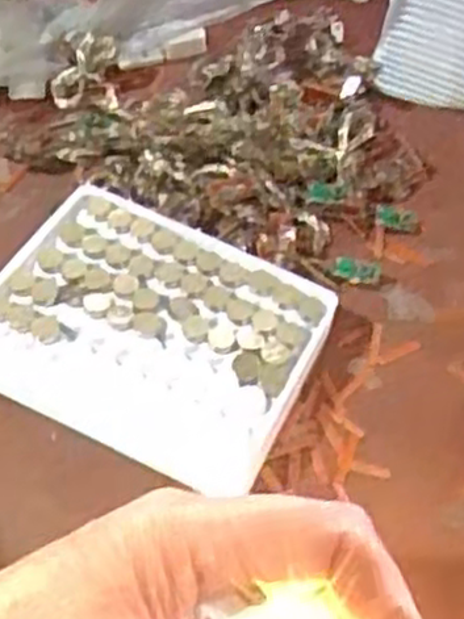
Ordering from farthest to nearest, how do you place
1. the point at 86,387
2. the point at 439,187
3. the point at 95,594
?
the point at 439,187
the point at 86,387
the point at 95,594

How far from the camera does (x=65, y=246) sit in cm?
40.1

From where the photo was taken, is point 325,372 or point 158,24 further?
point 158,24

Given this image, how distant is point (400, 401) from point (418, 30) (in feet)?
0.698

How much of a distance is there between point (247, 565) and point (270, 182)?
0.234 m

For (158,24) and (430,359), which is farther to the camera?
(158,24)

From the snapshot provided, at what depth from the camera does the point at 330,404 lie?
0.403 meters

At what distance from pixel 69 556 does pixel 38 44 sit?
343 millimetres

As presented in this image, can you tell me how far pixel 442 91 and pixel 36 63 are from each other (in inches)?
8.96

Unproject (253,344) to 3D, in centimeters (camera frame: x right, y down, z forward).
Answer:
(0.9, 1.4, 37.7)

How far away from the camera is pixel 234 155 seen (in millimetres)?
442

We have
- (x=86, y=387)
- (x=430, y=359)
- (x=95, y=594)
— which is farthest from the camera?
(x=430, y=359)

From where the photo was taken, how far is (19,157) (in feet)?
1.530

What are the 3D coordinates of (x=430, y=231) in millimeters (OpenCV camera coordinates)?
(100, -39, 462)

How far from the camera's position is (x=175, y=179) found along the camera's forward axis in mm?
449

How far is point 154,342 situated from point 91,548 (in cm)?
15.0

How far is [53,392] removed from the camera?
37.7cm

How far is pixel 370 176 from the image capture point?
464 mm

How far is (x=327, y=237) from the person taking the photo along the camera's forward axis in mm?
458

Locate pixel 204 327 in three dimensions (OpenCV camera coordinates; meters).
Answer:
(-0.011, 0.007, 0.381)

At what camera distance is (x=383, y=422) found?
15.77 inches

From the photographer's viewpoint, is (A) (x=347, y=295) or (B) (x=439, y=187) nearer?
(A) (x=347, y=295)

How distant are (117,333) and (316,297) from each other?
8.5 centimetres
